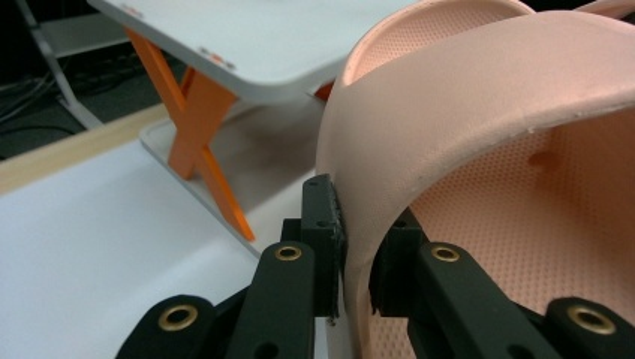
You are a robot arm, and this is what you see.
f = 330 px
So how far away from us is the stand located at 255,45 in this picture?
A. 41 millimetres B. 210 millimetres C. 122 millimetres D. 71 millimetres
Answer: B. 210 millimetres
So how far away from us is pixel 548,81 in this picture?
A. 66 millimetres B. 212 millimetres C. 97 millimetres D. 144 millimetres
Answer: A. 66 millimetres
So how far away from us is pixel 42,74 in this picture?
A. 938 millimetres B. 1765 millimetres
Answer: B. 1765 millimetres
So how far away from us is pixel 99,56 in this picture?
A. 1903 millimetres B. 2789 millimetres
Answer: A. 1903 millimetres
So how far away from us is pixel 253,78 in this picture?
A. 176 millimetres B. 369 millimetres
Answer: A. 176 millimetres
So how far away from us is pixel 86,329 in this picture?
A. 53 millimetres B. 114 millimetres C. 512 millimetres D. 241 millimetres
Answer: D. 241 millimetres
